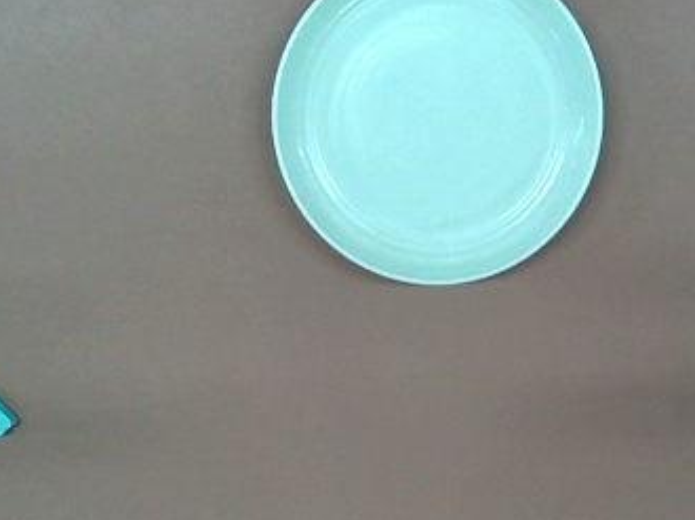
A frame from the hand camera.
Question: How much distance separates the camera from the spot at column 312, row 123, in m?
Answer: approx. 0.517 m

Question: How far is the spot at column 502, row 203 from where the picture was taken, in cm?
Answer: approx. 51.8 cm

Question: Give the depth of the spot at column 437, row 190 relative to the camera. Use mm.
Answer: approx. 522 mm

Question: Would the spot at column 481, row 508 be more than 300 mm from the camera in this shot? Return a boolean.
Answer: true

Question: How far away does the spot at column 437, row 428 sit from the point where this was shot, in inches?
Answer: approx. 21.9 in

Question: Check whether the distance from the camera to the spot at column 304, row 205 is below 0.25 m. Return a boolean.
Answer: false

